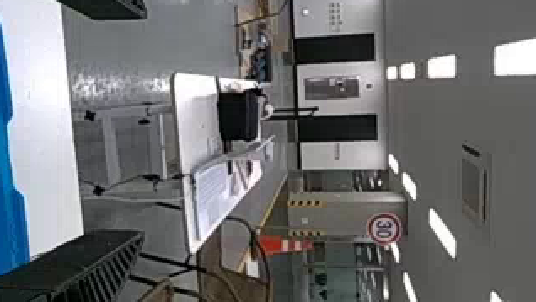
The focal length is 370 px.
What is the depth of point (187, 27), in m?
3.086
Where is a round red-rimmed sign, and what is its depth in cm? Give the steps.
Position in the image: (385, 228)
Edge pixels: (368, 228), (402, 228)
Size in pixels = 402 - 368 = 34 px
True size ≈ 45.3 cm
Depth = focal length · true size / size in pixels = 370 · 45.3 / 34 = 493.0 cm
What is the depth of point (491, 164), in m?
3.652
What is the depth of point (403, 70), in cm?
784.6
